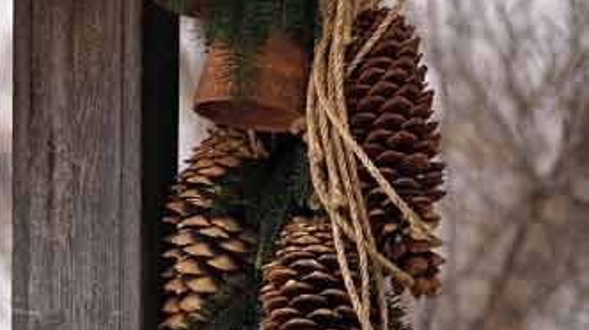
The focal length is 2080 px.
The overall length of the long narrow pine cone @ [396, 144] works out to 0.20 metres.
